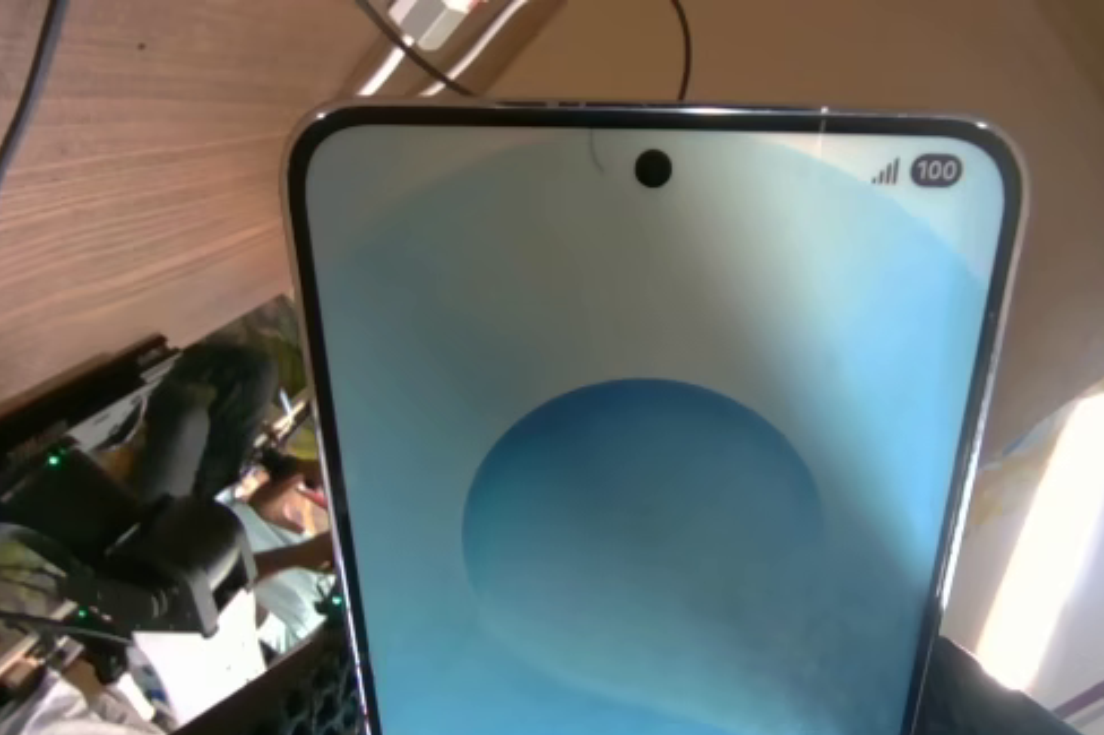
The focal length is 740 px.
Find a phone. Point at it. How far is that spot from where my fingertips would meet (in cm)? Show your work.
Where the fingertips would meet: at (634, 668), depth ≈ 9.5 cm
Phone: at (652, 304), depth ≈ 7.0 cm
Forward = object depth - fingertip depth = 7.0 - 9.5 = -2.5 cm
Right of the fingertips ≈ 0.2 cm
Down from the fingertips ≈ -4.4 cm
Distance = sqrt(forward^2 + right^2 + down^2) = sqrt((-2.5)^2 + 0.2^2 + (-4.4)^2) = 5.1 cm
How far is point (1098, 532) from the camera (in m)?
2.59
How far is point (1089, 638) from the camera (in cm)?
274.9
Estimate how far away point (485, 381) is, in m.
0.07
